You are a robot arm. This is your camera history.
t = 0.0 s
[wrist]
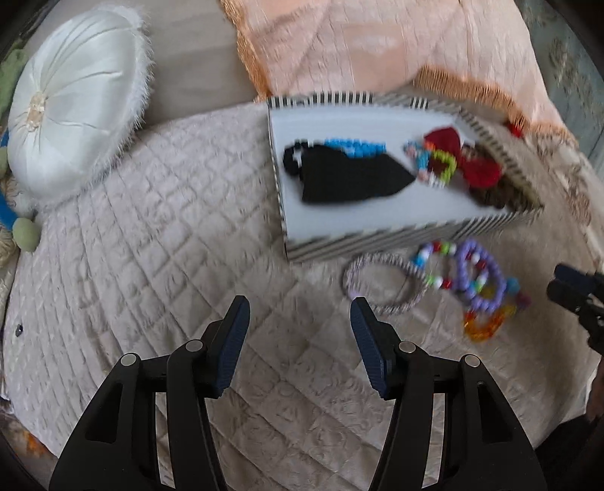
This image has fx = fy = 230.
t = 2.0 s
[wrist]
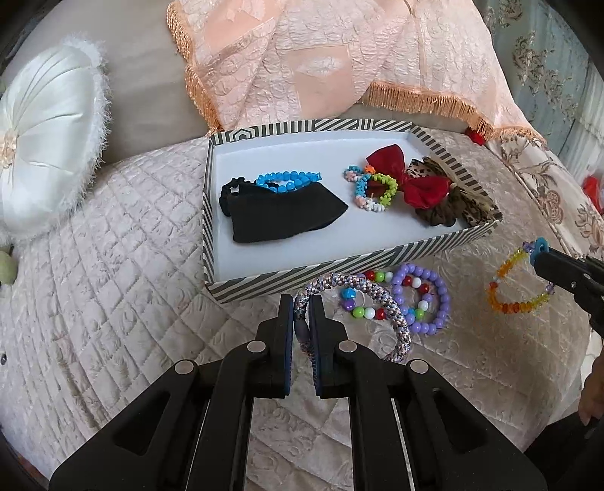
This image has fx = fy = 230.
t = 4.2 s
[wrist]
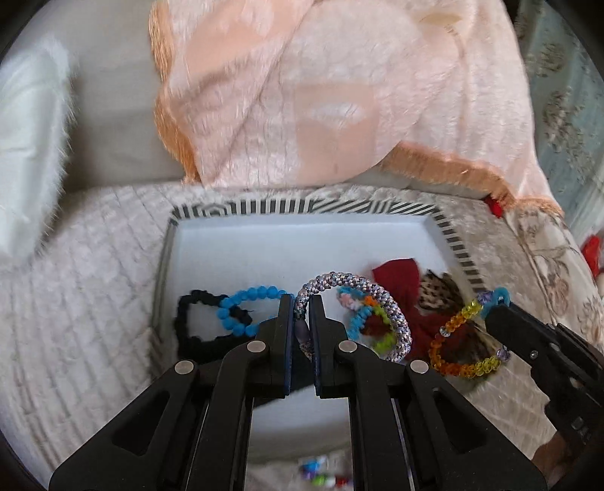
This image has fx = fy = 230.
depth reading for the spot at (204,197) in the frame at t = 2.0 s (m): 0.202
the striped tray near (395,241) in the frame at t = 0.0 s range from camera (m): 0.167
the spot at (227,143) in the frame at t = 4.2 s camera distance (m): 0.264
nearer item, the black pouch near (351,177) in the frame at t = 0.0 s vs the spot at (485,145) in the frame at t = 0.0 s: black pouch near (351,177) in the frame at t = 0.0 s
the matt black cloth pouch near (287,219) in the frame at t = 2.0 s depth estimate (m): 0.200
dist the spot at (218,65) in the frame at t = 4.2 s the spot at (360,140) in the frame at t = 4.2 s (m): 0.194
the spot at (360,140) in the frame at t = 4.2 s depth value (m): 0.266
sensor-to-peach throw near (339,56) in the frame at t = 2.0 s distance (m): 0.284
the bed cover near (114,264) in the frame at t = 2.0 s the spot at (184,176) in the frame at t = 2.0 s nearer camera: bed cover near (114,264) in the frame at t = 2.0 s
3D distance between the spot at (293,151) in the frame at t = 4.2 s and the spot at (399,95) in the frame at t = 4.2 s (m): 0.158
